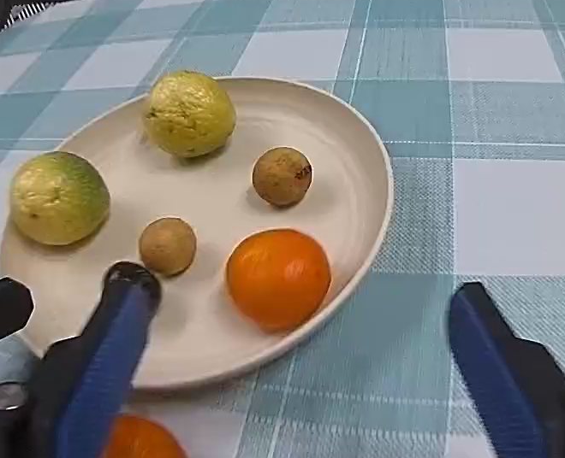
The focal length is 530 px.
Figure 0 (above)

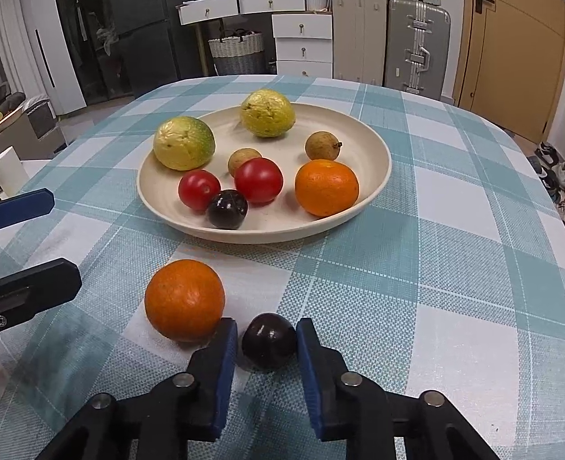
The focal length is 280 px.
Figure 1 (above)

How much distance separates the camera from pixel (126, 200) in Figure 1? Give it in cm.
22.3

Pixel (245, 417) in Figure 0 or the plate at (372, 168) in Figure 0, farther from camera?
plate at (372, 168) in Figure 0

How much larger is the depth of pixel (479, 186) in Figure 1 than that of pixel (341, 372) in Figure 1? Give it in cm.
14.9

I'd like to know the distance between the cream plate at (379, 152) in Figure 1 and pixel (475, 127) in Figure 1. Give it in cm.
28.1

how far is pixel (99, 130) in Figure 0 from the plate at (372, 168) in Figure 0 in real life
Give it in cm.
17.5

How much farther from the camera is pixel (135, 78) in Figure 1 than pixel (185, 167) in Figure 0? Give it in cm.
162.2

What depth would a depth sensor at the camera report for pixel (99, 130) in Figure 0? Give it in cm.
31.6

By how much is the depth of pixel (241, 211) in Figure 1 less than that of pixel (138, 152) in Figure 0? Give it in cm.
14.4

